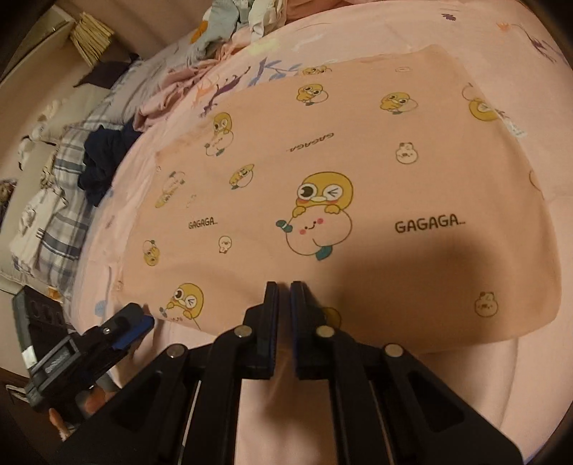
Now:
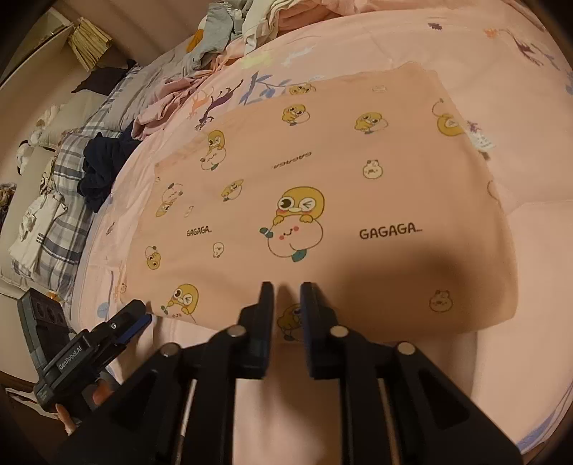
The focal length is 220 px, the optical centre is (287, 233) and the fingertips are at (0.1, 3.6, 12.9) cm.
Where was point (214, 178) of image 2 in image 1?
[220, 164]
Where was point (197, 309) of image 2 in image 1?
[202, 313]
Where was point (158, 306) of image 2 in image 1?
[157, 308]
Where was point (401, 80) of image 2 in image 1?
[425, 61]
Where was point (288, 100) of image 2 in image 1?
[303, 80]
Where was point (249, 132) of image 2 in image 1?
[259, 114]
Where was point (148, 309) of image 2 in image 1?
[146, 312]
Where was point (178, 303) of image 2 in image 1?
[179, 305]
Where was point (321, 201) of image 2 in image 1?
[348, 189]
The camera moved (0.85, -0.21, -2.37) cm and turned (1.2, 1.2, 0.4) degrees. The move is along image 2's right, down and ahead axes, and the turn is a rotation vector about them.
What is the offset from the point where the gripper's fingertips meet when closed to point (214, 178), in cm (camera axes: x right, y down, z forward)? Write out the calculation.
In image 1: (220, 164)
Lens distortion: small
Corrected for the turn = (220, 164) rotated by (-1.2, -1.2, -0.4) degrees = (215, 169)
Shift in y = 169 - 178 = -9 px, too small to triangulate
Estimated depth ~ 20.1 cm
Right of the camera ~ -7.0 cm
Down from the camera ~ -5.4 cm
From the fingertips = (right, down, depth) - fingertips = (-7.0, -5.4, 20.1) - (0.1, 3.6, 12.9) = (-7.1, -9.0, 7.2) cm
Would the fingertips close on that exact spot? no
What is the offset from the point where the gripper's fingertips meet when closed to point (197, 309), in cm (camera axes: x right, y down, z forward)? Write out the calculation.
In image 1: (202, 313)
Lens distortion: significant, but it mostly cancels in the depth
Corrected for the turn = (202, 313) rotated by (-1.2, -1.2, -0.4) degrees = (197, 320)
Shift in y = 320 - 309 = 11 px
Pixels from centre = 320 - 233 = 87 px
Depth = (focal length * move down - pixels from centre * move ahead) / shift = (220 * (-0.21) - 87 * (-2.37)) / 11 = (-46.2 - (-206.19)) / 11 = 159.99 / 11 = 14.5 cm
Right of the camera ~ -6.5 cm
Down from the camera ~ 5.5 cm
From the fingertips = (right, down, depth) - fingertips = (-6.5, 5.5, 14.5) - (0.1, 3.6, 12.9) = (-6.6, 1.9, 1.6) cm
Would the fingertips close on that exact spot? no
